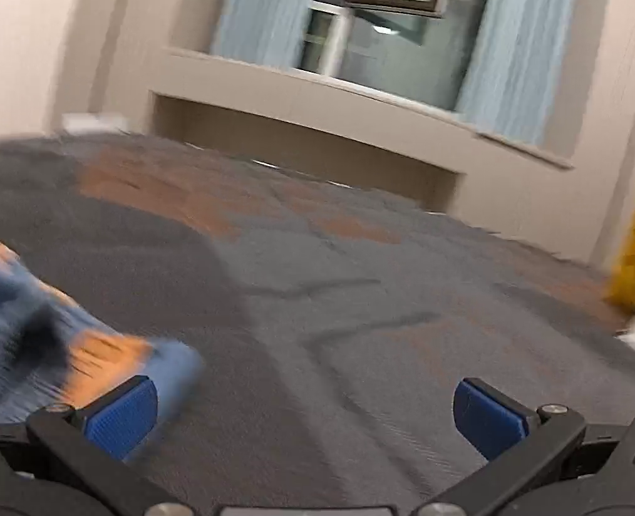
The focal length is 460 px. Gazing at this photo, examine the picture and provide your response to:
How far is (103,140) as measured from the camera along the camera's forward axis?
1.043m

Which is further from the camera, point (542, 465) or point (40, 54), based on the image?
point (40, 54)

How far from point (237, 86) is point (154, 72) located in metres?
0.385

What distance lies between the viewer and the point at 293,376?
0.287 metres

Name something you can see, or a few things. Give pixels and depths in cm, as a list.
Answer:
- grey quilted mattress (364, 324): 41.0 cm

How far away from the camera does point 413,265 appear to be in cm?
68.8

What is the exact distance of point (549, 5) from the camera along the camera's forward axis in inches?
77.80

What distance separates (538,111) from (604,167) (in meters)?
0.536

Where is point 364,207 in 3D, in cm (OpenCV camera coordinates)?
(11.2, -11.9, 108.6)

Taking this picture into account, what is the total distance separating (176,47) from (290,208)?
1.489 m

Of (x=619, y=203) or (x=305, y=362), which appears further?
(x=619, y=203)

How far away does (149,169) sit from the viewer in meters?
0.841

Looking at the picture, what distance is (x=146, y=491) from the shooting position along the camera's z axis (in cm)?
6.0

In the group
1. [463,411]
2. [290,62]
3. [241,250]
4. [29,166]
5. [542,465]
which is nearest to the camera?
[542,465]

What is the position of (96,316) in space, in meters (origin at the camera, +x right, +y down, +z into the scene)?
(-0.148, 0.039, 0.284)

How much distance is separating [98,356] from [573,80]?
7.588ft

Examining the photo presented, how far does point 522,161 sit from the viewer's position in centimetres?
177.3

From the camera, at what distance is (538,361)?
439mm
